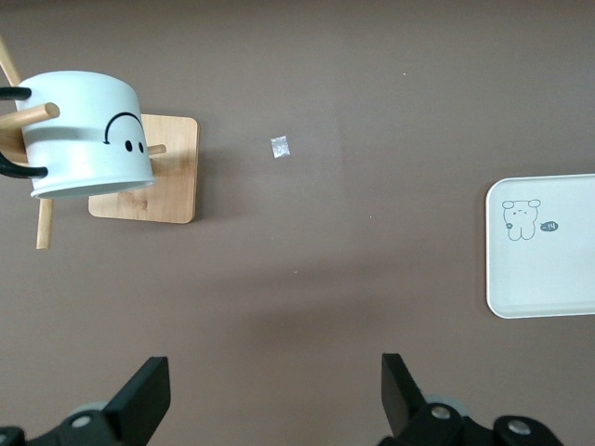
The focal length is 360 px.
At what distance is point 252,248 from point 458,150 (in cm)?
35.3

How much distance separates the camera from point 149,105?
549mm

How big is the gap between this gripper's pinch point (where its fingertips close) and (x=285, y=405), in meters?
0.479

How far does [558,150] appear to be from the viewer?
55.0 centimetres

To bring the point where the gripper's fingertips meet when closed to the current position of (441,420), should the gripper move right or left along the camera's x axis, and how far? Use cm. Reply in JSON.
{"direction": "right", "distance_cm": 5.0}

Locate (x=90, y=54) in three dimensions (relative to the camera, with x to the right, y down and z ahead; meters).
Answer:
(-0.320, -0.263, 0.544)

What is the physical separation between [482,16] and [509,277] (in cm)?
40.0

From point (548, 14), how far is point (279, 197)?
486mm

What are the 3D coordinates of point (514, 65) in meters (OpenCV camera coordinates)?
(0.324, -0.245, 0.541)

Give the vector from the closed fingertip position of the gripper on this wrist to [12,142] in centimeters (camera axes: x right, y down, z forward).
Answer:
(-21.3, -12.8, 11.2)

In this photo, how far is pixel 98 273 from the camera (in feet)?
1.870

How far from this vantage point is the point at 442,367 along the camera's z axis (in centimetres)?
57.7

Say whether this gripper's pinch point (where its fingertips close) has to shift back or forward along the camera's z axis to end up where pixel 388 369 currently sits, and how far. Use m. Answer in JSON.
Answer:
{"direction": "back", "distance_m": 0.027}

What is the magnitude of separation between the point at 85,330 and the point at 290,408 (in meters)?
0.355

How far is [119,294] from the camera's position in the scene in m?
0.572

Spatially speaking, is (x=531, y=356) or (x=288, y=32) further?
(x=531, y=356)

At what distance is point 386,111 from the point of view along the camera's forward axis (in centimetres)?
54.7

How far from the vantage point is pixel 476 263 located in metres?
0.564

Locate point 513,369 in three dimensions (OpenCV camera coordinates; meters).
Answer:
(0.345, 0.230, 0.577)

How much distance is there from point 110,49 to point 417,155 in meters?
0.497

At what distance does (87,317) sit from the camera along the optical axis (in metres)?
0.576

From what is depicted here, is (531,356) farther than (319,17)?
Yes

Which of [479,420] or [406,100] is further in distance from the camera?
[479,420]

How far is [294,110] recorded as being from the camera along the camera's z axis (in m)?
0.548

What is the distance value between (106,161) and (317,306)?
387 mm
